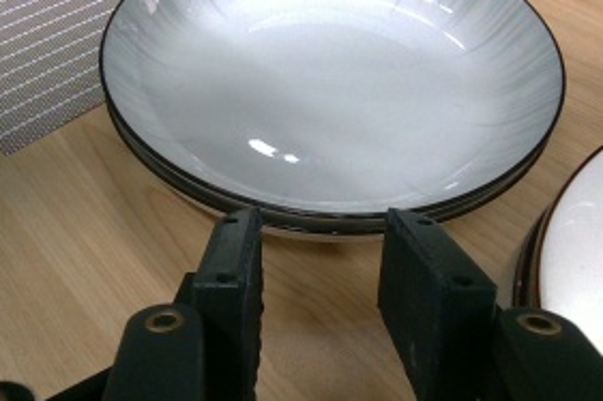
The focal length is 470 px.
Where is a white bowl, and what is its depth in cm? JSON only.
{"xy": [329, 95], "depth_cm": 20.9}
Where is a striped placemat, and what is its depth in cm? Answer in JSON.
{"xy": [3, 26], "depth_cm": 25.2}
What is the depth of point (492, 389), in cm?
7.1
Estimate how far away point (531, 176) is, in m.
0.196
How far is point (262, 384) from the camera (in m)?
0.147
